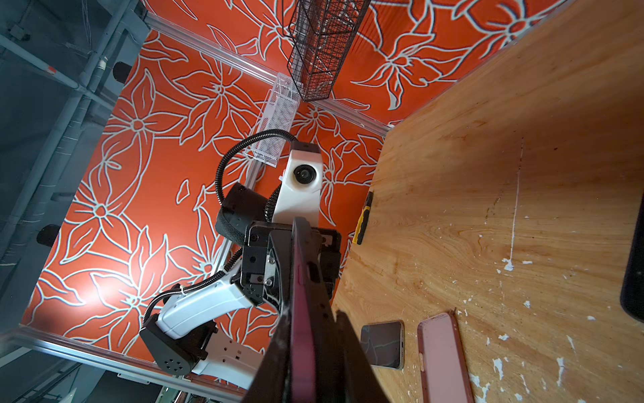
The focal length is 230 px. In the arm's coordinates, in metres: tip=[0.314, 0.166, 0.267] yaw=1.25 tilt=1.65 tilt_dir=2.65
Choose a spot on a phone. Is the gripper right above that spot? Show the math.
Phone: at (307, 314)
Spot straight below the gripper: below the image
Gap right in the image: about 0.011 m
Gap up in the image: about -0.009 m (measured parallel to the ground, though from here the point appears above the landing spot)
Image right, in the arm's axes = (cos(yaw), sin(yaw)) = (cos(1.25), sin(1.25)) = (0.315, 0.949)
Image up, in the arm's axes = (-sin(yaw), cos(yaw)) = (-0.949, 0.315)
Move = gap right * image right + gap up * image up = 0.011 * (0.315, 0.949) + (-0.009) * (-0.949, 0.315) = (0.012, 0.008) m
Goal = tip + move = (0.314, 0.166) + (0.012, 0.008) = (0.326, 0.174) m
Length of the move = sqrt(0.012^2 + 0.008^2) = 0.014 m
Lined up (within 0.02 m)? 0.014 < 0.02, so yes
